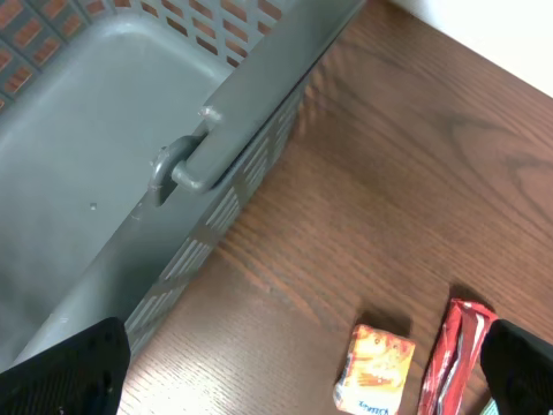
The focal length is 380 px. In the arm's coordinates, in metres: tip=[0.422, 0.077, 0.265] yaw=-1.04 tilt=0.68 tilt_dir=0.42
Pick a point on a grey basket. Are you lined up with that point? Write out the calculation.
Grey basket: pixel (108, 138)
Where the gripper would land if it went straight down: (276, 305)
Gap right in the image ≈ -0.154 m
Gap up in the image ≈ 0.146 m
Image right, in the arm's axes = (cos(yaw), sin(yaw)) = (cos(-1.04), sin(-1.04)) = (0.506, -0.862)
Image up, in the arm's axes = (-sin(yaw), cos(yaw)) = (0.862, 0.506)
Move = gap right * image right + gap up * image up = -0.154 * (0.506, -0.862) + 0.146 * (0.862, 0.506) = (0.048, 0.207) m
New position = tip + move = (0.422, 0.077) + (0.048, 0.207) = (0.470, 0.284) m
Distance to move = sqrt(0.048^2 + 0.207^2) = 0.212 m
Lined up (within 0.02 m)? 0.212 >= 0.02, so no
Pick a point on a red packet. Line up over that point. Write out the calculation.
Red packet: pixel (469, 318)
Where the gripper would land if it went straight down: (276, 305)
Gap right in the image ≈ 0.179 m
Gap up in the image ≈ -0.011 m
Image right, in the arm's axes = (cos(yaw), sin(yaw)) = (cos(-1.04), sin(-1.04)) = (0.506, -0.862)
Image up, in the arm's axes = (-sin(yaw), cos(yaw)) = (0.862, 0.506)
Move = gap right * image right + gap up * image up = 0.179 * (0.506, -0.862) + (-0.011) * (0.862, 0.506) = (0.081, -0.160) m
New position = tip + move = (0.422, 0.077) + (0.081, -0.160) = (0.503, -0.083) m
Distance to move = sqrt(0.081^2 + (-0.160)^2) = 0.179 m
Lined up before the move (within 0.02 m)? 0.179 >= 0.02, so no
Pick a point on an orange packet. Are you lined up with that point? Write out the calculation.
Orange packet: pixel (370, 386)
Where the gripper would land if it went straight down: (276, 305)
Gap right in the image ≈ 0.082 m
Gap up in the image ≈ -0.066 m
Image right, in the arm's axes = (cos(yaw), sin(yaw)) = (cos(-1.04), sin(-1.04)) = (0.506, -0.862)
Image up, in the arm's axes = (-sin(yaw), cos(yaw)) = (0.862, 0.506)
Move = gap right * image right + gap up * image up = 0.082 * (0.506, -0.862) + (-0.066) * (0.862, 0.506) = (-0.015, -0.104) m
New position = tip + move = (0.422, 0.077) + (-0.015, -0.104) = (0.407, -0.027) m
Distance to move = sqrt((-0.015)^2 + (-0.104)^2) = 0.105 m
Lined up (within 0.02 m)? 0.105 >= 0.02, so no
